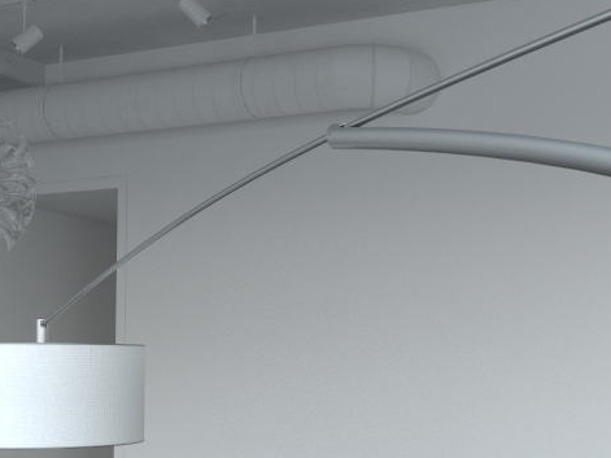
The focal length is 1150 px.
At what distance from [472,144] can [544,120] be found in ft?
14.8

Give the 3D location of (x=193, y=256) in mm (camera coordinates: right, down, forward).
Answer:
(-617, 153, 6394)

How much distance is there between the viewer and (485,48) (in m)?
5.71

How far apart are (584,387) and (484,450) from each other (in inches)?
22.9

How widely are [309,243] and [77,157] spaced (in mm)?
1653

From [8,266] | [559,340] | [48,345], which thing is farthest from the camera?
[8,266]

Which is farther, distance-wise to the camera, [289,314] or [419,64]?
[289,314]

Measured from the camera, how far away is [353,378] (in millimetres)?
5855

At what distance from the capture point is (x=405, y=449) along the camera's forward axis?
568 centimetres

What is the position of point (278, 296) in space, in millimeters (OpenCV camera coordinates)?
(-144, 360, 6117)

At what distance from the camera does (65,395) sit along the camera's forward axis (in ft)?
7.28

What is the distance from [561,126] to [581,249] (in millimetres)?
601

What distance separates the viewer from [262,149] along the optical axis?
6.26 m

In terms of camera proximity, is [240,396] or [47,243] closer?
[240,396]

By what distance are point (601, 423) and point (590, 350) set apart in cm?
34

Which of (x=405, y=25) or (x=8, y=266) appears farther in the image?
(x=8, y=266)

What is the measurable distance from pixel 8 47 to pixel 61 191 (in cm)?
87

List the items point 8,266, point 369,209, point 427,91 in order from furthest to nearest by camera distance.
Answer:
point 8,266 > point 369,209 > point 427,91

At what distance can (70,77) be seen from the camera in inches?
273

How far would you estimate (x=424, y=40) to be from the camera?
5.87 metres

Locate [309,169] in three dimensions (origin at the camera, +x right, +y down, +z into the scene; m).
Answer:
(0.02, -0.31, 6.11)

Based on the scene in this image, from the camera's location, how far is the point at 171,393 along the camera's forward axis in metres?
6.37

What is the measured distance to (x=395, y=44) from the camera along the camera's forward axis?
5.95 m
